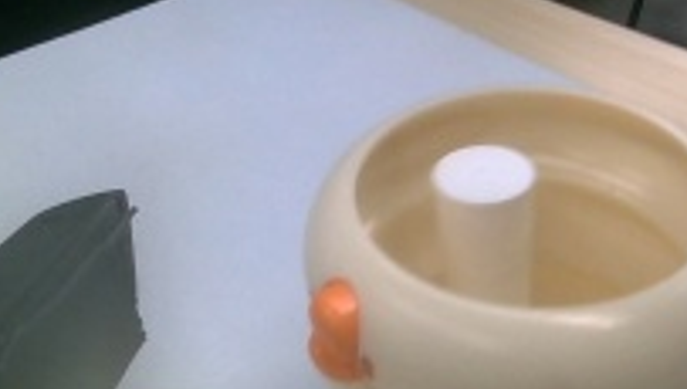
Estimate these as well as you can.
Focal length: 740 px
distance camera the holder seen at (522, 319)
roughly 0.136 meters
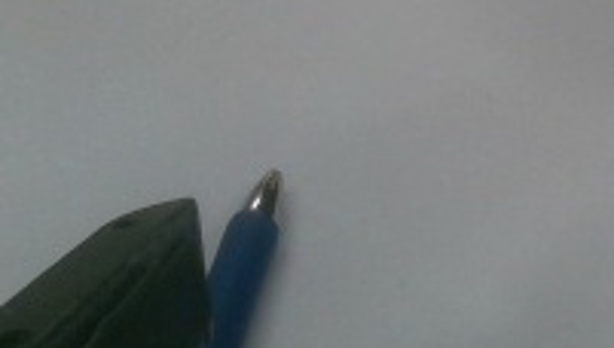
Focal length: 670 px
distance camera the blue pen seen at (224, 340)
roughly 0.133 meters
